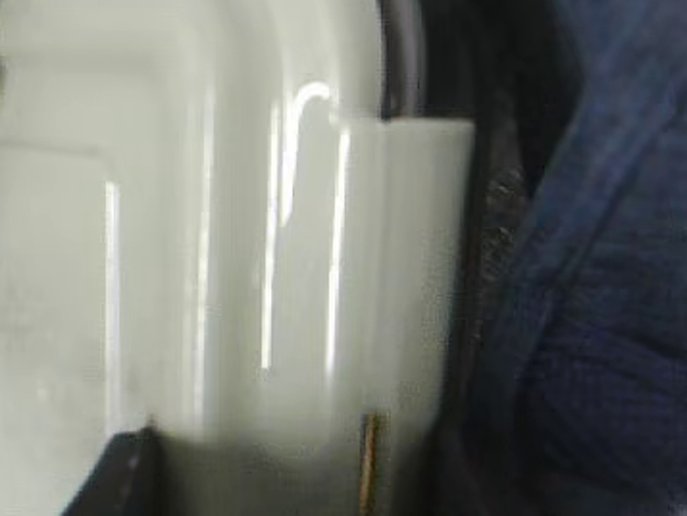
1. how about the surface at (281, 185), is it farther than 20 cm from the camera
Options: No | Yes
No
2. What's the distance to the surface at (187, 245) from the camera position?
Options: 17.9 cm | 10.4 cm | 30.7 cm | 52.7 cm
10.4 cm
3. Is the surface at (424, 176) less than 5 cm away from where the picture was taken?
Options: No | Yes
No
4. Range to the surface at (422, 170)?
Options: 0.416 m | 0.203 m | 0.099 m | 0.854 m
0.099 m
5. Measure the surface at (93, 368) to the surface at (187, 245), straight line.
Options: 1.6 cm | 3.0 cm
3.0 cm
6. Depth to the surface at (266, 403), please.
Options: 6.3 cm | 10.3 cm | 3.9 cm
10.3 cm
